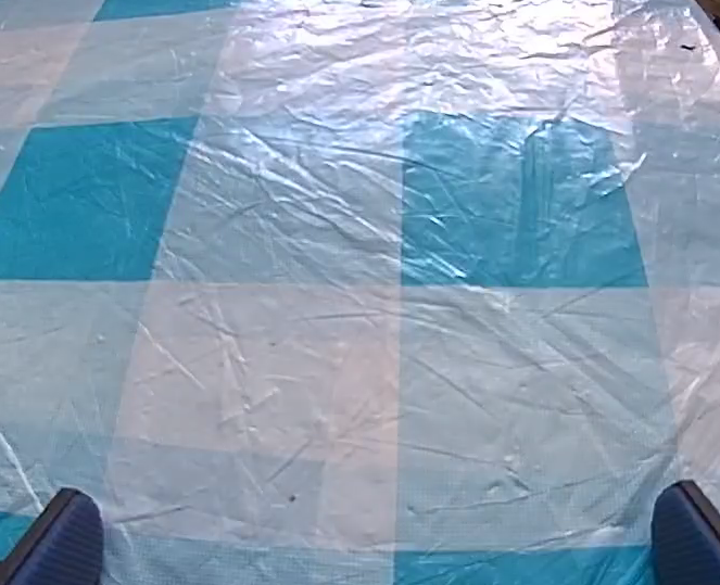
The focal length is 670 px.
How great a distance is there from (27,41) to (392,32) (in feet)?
0.417

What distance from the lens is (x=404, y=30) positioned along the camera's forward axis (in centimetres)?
19.3

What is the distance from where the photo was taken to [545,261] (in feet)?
0.464

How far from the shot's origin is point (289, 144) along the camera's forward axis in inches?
6.51

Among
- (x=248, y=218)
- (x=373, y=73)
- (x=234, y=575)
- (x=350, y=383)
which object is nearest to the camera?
(x=234, y=575)

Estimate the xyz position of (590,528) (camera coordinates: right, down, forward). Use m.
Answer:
(0.040, 0.041, 0.107)

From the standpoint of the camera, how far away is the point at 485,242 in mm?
145

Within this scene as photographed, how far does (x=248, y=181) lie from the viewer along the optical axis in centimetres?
15.9

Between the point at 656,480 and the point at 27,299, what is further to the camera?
the point at 27,299

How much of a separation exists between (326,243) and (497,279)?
3.8 cm

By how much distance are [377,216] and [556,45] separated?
0.088 m

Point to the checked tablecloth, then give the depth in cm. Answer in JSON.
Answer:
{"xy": [436, 344], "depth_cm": 13.1}

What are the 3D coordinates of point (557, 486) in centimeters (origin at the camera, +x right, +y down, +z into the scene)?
(3.5, 3.5, 11.2)

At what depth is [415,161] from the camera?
0.525ft

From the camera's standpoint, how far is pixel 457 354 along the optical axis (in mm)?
130

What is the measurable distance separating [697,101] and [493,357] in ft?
0.352

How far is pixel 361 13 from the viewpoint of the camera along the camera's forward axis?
199 mm

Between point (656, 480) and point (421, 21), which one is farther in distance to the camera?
point (421, 21)
